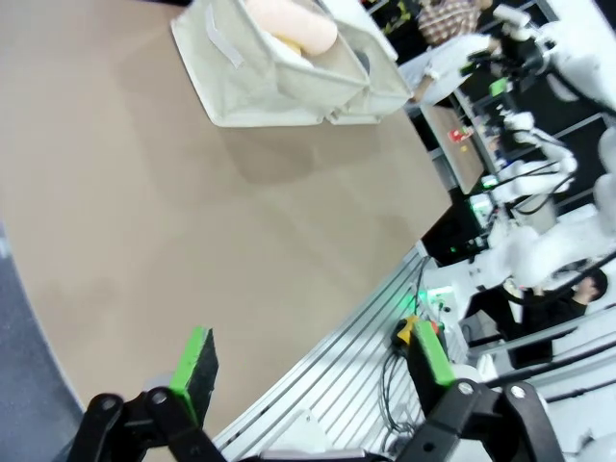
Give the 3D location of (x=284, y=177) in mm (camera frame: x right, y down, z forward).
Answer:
(-33, -91, 526)

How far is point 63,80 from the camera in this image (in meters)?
0.301

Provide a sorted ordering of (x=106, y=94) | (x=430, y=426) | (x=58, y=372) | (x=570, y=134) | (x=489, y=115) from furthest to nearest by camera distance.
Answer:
(x=489, y=115), (x=570, y=134), (x=106, y=94), (x=58, y=372), (x=430, y=426)

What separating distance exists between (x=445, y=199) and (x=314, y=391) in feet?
2.621

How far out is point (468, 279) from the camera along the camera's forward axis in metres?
0.980

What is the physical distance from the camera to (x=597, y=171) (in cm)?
301.0

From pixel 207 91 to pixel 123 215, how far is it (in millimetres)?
228

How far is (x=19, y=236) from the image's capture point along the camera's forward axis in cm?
23.1

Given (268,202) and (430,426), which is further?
(268,202)

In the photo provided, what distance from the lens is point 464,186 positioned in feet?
6.320

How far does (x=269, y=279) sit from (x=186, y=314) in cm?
12.7

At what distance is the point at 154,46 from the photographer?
0.420 meters

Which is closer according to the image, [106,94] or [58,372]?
[58,372]

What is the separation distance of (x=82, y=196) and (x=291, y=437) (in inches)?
18.95

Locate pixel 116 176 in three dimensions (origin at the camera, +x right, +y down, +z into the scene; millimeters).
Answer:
(-198, -63, 325)

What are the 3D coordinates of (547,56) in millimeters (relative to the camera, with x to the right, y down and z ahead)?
(482, -362, 510)

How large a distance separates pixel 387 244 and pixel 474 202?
1.560 metres

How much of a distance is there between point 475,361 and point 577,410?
122.4 cm

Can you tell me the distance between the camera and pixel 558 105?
3144 millimetres

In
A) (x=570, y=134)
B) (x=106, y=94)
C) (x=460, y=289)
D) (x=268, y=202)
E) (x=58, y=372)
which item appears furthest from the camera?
(x=570, y=134)

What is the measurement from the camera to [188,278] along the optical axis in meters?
0.348

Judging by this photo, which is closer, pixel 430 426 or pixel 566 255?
pixel 430 426

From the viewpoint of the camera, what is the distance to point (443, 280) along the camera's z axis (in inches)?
40.87
